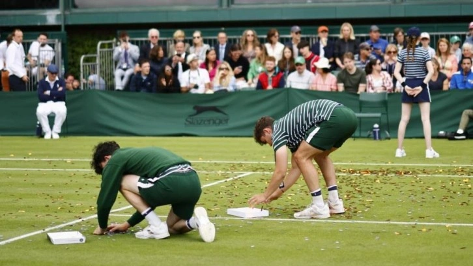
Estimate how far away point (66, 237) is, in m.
8.29
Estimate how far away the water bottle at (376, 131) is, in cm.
2087.5
